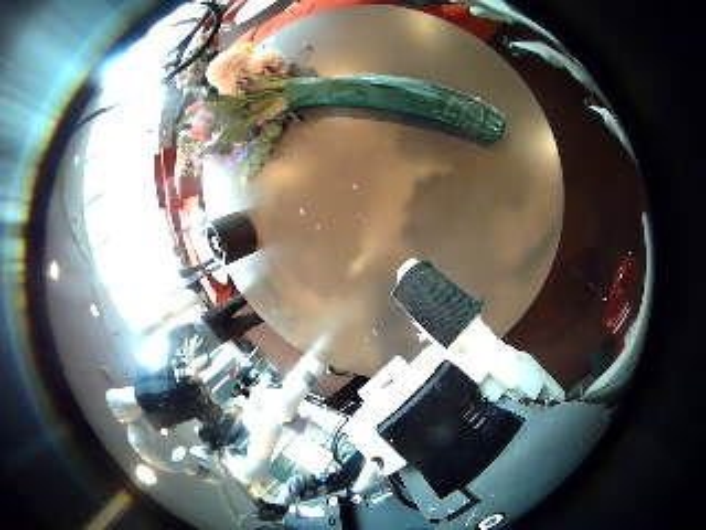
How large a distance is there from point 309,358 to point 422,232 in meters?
0.562

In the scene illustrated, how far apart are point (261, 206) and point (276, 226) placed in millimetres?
60

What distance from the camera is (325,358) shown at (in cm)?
48.4

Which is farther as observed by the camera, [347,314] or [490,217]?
[347,314]

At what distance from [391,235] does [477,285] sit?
0.138 metres

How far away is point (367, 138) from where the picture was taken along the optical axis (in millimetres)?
180

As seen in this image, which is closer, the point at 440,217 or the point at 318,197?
the point at 440,217

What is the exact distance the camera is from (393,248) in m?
0.228

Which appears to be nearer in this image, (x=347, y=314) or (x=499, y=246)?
(x=499, y=246)

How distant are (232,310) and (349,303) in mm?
1702

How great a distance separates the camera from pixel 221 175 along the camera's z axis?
0.362m

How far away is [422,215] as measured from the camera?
0.191m

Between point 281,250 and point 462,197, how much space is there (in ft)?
1.112

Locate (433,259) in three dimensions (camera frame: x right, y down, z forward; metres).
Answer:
(0.114, -0.002, 0.206)

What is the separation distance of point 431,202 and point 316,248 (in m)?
0.201

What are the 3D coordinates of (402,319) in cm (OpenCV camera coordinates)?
(9.5, 10.0, 27.1)

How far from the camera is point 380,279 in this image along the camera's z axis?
0.260m

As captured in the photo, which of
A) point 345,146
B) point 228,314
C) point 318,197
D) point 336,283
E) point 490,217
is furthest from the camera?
point 228,314

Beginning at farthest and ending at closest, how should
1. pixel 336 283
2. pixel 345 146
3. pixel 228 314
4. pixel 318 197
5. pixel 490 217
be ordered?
pixel 228 314 → pixel 336 283 → pixel 318 197 → pixel 345 146 → pixel 490 217

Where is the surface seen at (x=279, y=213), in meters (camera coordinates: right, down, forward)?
(-0.135, -0.094, 0.308)

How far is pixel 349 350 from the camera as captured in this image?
390 mm

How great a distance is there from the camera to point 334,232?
0.266m

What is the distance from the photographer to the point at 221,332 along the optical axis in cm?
127.4
